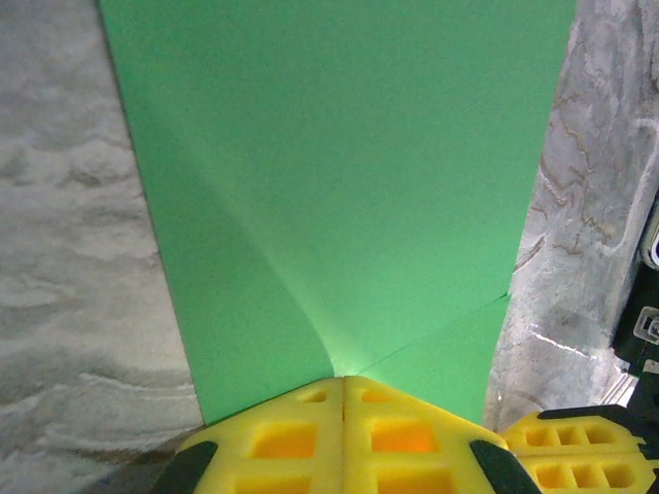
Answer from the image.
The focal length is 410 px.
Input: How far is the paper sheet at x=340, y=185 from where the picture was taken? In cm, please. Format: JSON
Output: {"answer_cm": 7.4}
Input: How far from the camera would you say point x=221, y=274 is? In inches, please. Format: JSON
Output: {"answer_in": 2.5}
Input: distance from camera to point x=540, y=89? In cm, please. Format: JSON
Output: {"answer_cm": 11.5}
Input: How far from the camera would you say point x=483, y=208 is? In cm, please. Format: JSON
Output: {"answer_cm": 11.4}
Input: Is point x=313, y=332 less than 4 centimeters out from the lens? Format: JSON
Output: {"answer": false}
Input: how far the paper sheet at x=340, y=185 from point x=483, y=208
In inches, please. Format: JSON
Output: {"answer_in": 2.2}
